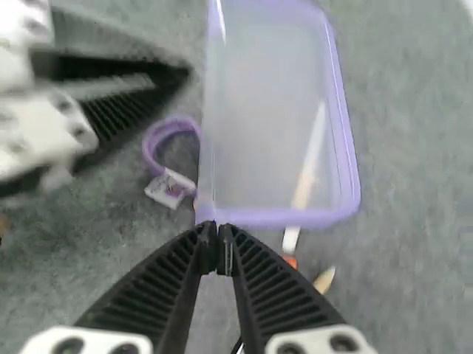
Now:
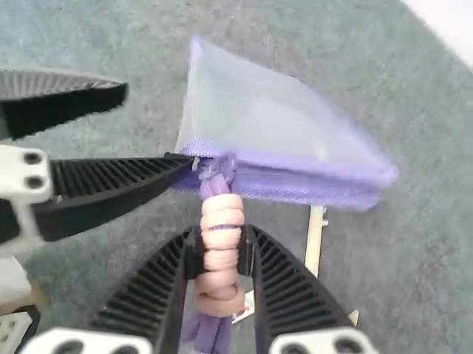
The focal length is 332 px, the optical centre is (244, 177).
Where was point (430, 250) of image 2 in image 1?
[415, 222]
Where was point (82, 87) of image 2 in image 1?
moved
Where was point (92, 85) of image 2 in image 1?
moved
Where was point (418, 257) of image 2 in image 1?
[402, 227]
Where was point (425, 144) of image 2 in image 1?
[431, 112]
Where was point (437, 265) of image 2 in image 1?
[420, 236]
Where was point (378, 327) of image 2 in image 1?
[351, 290]
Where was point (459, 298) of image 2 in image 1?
[434, 271]
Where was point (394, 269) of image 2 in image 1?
[376, 236]
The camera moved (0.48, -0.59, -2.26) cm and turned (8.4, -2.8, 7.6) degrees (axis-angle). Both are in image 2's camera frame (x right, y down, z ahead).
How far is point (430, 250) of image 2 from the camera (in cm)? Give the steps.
Match in image 1: (415, 222)
Lens distortion: small
Corrected for the turn = (415, 222) rotated by (-8.4, 2.8, -7.6) degrees = (449, 249)
Parallax in x = 449 - 430 = 19 px
Pixels from centre = 449 - 244 = 205 px
Depth = (focal length * move right - pixels from centre * move ahead) / parallax = (332 * 0.48 - 205 * (-2.26)) / 19 = (159.36 - (-463.3)) / 19 = 622.66 / 19 = 32.8 cm
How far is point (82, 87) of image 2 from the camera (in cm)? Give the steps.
Match in image 1: it moved, so can't triangulate
Estimated depth ≈ 16.2 cm
